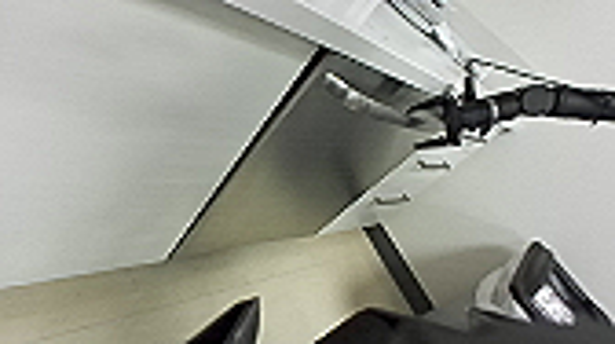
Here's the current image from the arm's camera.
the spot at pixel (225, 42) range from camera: 43.0 cm
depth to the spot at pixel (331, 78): 55.1 cm
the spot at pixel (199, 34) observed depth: 40.8 cm
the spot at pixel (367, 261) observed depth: 163.0 cm
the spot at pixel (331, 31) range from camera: 45.5 cm
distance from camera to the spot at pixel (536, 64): 123.9 cm
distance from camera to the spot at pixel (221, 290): 107.5 cm
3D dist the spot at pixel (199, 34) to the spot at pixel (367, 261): 143.0 cm
